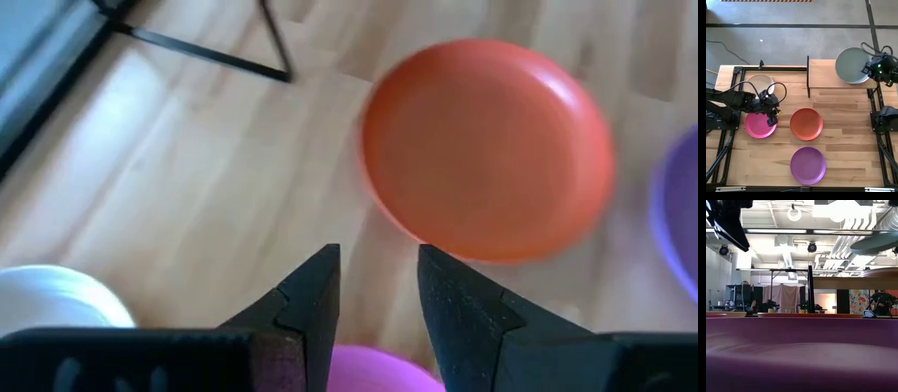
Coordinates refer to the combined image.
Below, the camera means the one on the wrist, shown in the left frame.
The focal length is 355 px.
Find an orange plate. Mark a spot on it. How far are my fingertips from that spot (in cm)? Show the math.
Where the fingertips would meet: at (383, 260), depth ~ 11.0 cm
Orange plate: at (486, 147), depth ~ 30.5 cm
Forward = object depth - fingertip depth = 30.5 - 11.0 = 19.5 cm
Right of the fingertips ~ 10.8 cm
Down from the fingertips ~ -6.4 cm
Straight-line distance = sqrt(forward**2 + right**2 + down**2) = sqrt(19.5**2 + 10.8**2 + (-6.4)**2) = 23.2 cm
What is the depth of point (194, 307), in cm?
27.8
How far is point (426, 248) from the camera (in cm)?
10.1
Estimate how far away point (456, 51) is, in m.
0.316
